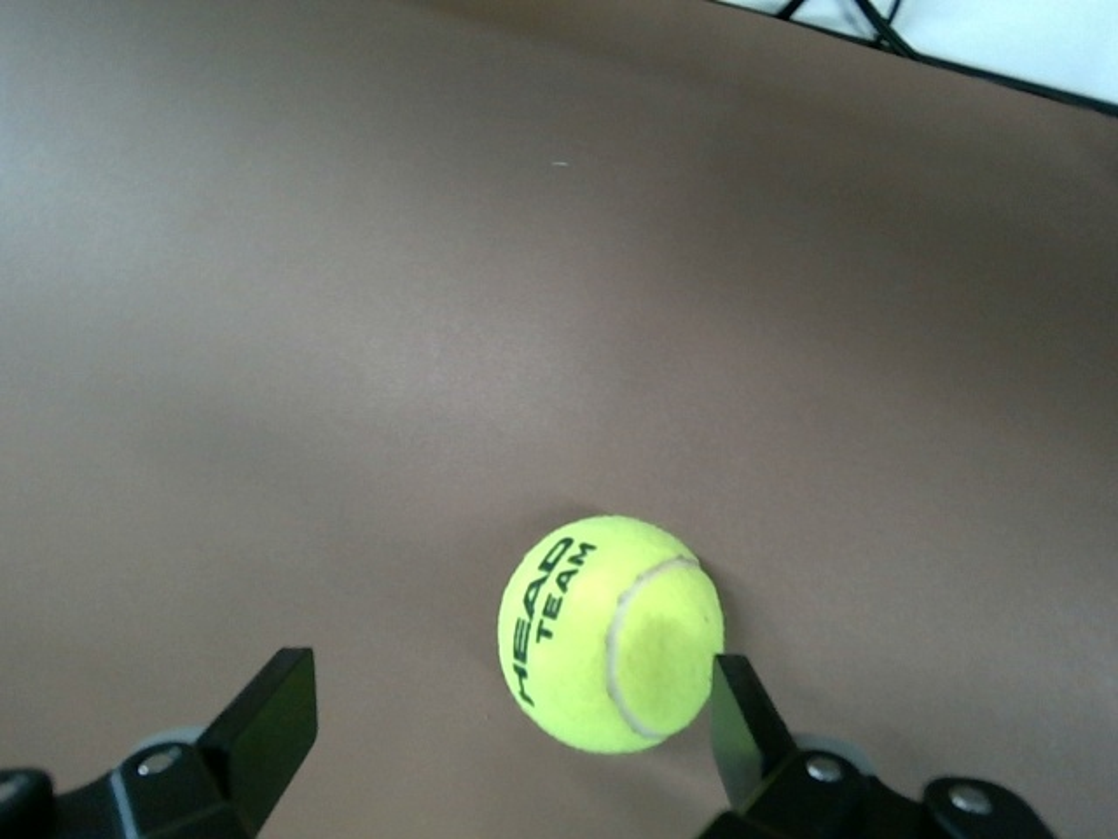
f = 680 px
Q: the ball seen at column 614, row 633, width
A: approximately 6.7 centimeters
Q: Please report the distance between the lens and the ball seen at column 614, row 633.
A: approximately 18.4 centimeters
